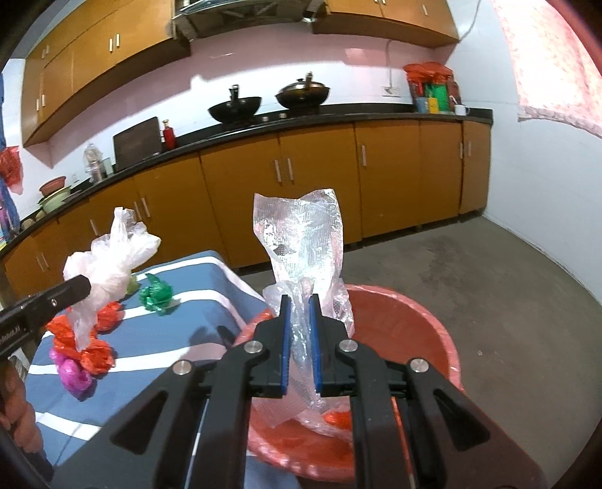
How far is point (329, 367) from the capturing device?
0.234 ft

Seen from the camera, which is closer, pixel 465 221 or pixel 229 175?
pixel 229 175

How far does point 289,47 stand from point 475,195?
1688 mm

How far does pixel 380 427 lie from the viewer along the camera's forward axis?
0.140ft

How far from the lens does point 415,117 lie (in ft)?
3.275

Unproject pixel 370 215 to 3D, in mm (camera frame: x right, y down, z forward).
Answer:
(391, -167, 1235)

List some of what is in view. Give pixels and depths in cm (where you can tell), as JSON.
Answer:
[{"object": "clear textured plastic wrapper", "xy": [301, 233]}, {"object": "red basin", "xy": [413, 327], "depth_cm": 28.5}]

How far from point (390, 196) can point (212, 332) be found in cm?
117.2

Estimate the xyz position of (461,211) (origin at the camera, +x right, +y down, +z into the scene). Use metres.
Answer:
(1.141, -0.239, 1.326)

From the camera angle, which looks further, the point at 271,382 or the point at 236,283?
the point at 236,283

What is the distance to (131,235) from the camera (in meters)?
0.166

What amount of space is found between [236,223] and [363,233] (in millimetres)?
699

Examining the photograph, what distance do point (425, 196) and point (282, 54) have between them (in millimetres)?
1351

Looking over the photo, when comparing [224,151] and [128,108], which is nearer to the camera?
[224,151]

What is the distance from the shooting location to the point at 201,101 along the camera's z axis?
4.097ft

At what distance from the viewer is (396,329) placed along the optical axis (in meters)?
0.316

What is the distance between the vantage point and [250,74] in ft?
4.019

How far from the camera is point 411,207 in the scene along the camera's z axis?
49.35 inches
